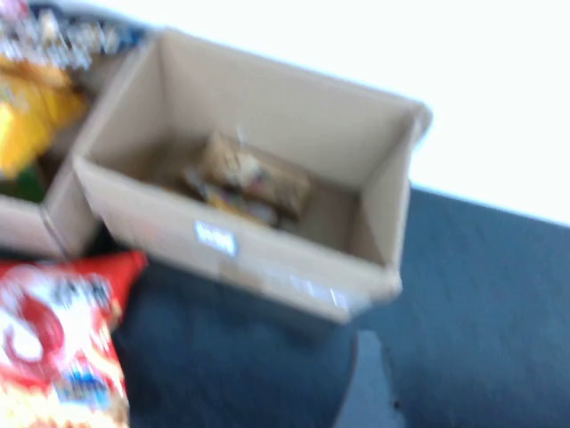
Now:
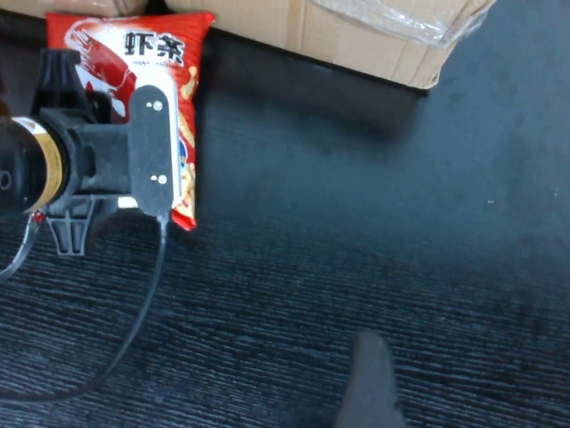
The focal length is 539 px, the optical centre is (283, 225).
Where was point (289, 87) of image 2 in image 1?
[219, 315]
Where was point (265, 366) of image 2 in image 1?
out of view
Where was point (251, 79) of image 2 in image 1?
[184, 307]
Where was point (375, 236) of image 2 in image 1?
out of view
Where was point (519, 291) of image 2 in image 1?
out of view
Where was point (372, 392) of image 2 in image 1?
on the gripper
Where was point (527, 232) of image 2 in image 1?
out of view
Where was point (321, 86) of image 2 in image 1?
[248, 314]
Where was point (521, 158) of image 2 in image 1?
[423, 390]
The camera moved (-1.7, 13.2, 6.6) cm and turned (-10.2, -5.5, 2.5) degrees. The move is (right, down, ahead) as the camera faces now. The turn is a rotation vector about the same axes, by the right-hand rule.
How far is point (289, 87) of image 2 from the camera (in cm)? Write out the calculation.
Match in image 1: (219, 315)
Lens distortion: small
Without the rotation = (219, 315) rotated by (10.2, 5.5, -2.5) degrees = (274, 219)
Parallax in y = 219 - 87 = 132 px
Pixels from centre = 219 - 225 = -6 px
Depth = (focal length · move down - pixels from centre · move ahead) / parallax = (539 · 13.2 - (-6) · 6.6) / 132 = (7114.8 - (-39.6)) / 132 = 7154.4 / 132 = 54.2 cm
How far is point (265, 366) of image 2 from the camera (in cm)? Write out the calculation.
Match in image 1: out of view, so can't triangulate
Estimated depth ≈ 48.0 cm
